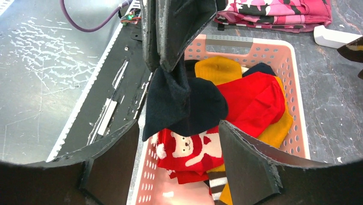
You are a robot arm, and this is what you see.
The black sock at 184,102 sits 0.02 meters from the gripper's fingertips.
